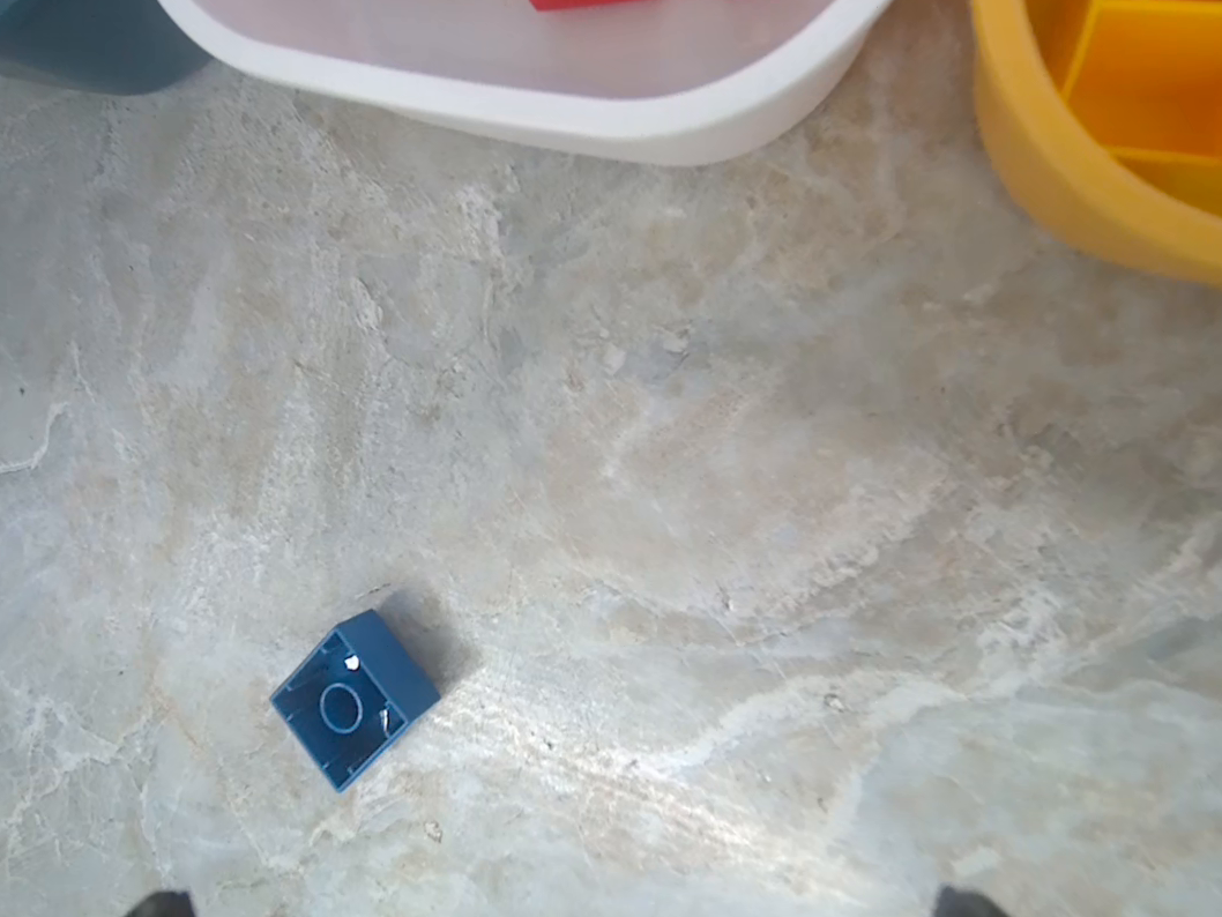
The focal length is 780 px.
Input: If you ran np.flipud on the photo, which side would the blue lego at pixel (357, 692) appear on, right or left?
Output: Left.
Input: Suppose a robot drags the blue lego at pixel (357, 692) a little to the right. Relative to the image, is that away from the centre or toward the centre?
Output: Toward the centre.
